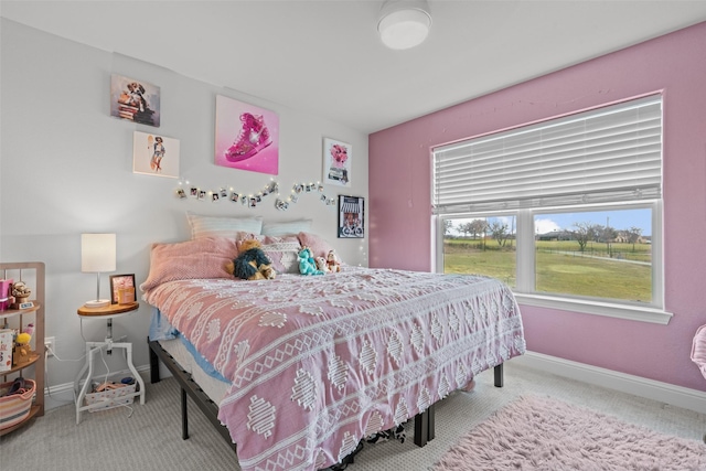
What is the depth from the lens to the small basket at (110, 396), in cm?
201.0
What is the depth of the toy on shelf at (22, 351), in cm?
184.6
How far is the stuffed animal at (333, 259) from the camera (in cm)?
294.9
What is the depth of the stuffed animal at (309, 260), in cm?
267.2
